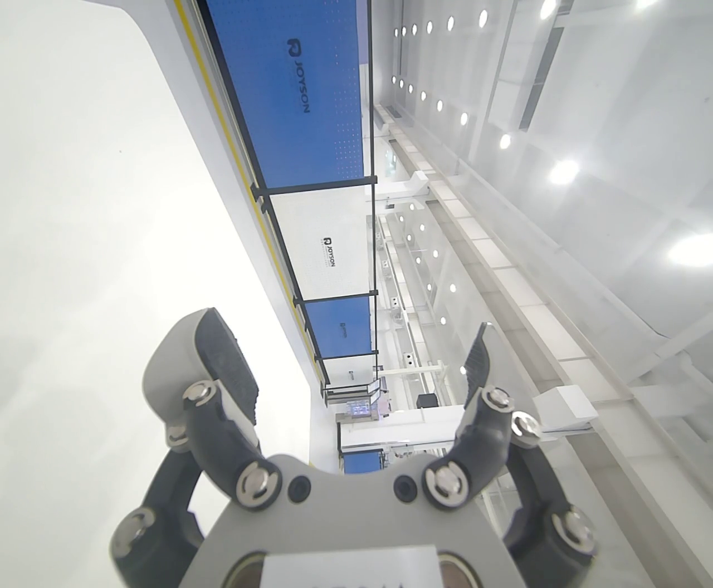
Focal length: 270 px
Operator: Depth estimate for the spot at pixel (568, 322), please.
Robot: 12.2 feet
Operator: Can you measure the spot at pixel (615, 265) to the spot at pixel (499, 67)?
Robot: 12.2 feet
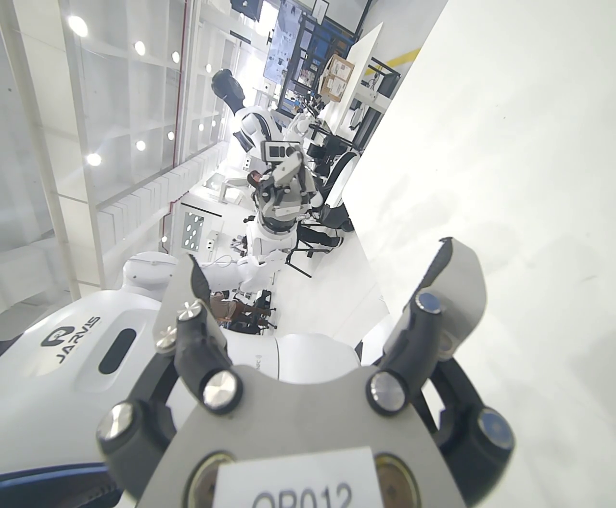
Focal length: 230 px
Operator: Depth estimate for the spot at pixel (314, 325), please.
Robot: 7.7 feet
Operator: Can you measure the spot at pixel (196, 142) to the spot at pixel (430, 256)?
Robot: 21.8 feet
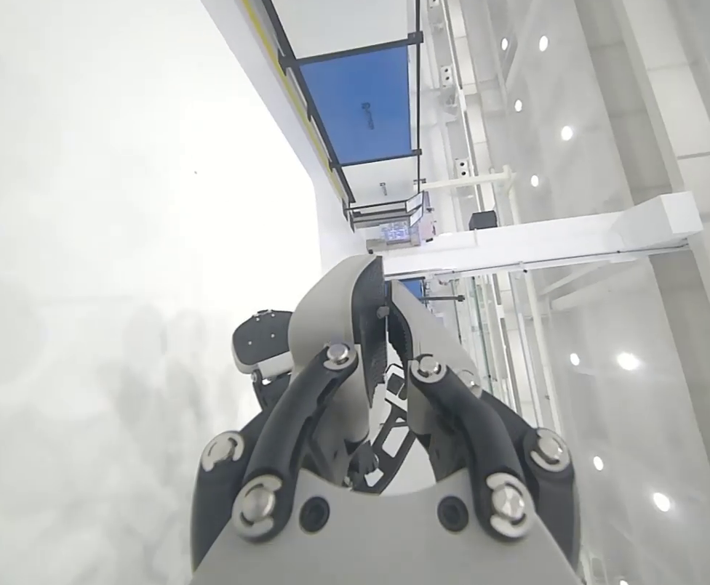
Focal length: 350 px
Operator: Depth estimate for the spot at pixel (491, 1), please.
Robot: 15.7 feet
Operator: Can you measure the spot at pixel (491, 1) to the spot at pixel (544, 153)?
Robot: 9.0 feet
